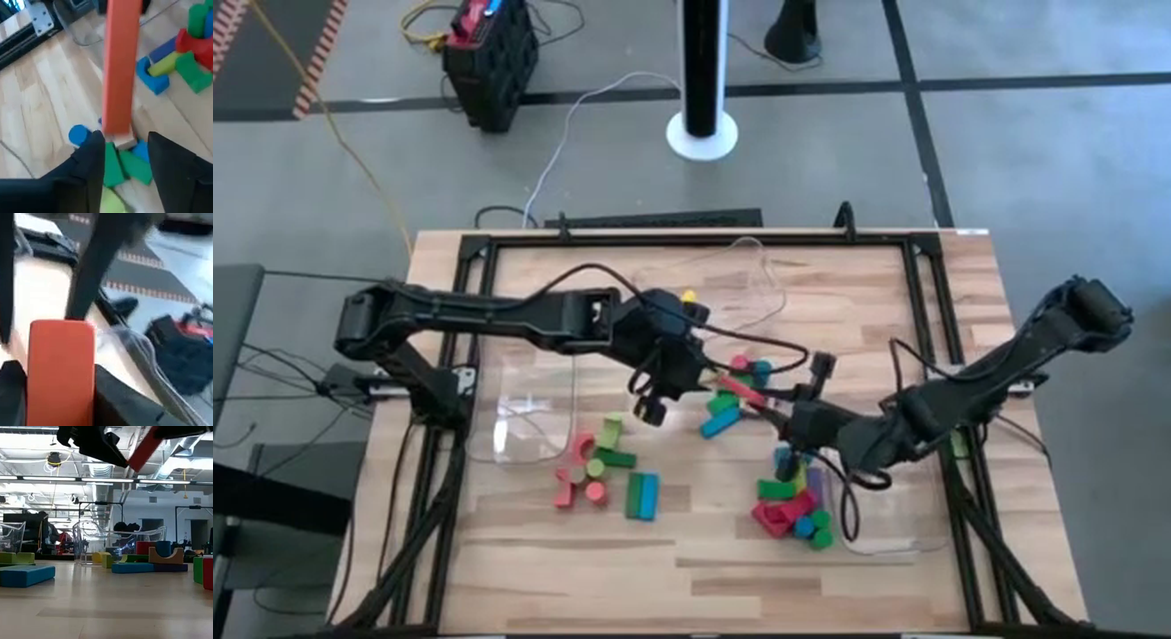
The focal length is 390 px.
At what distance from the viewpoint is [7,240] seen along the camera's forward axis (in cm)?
17.1

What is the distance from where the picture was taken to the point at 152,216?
0.185m

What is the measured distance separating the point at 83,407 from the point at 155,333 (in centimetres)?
209.4

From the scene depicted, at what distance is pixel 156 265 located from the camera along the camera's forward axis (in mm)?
4102

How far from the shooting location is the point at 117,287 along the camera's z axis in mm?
3181

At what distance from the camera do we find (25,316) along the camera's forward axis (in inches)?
22.17

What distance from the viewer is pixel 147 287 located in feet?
11.519

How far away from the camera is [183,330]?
213.1 cm

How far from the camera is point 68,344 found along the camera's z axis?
91 millimetres

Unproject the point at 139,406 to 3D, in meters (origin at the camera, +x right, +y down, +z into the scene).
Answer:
(0.006, 0.017, 0.081)

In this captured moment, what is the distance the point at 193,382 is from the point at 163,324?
1.487 ft

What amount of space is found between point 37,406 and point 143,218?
12.1 cm

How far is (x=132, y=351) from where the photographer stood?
0.644 meters

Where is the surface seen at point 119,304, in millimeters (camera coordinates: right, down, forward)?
(19, -27, 707)

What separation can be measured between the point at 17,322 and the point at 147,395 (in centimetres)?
21.5

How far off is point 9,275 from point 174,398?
0.454 m

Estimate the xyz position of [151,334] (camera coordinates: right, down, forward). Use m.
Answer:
(0.225, 0.079, 2.170)
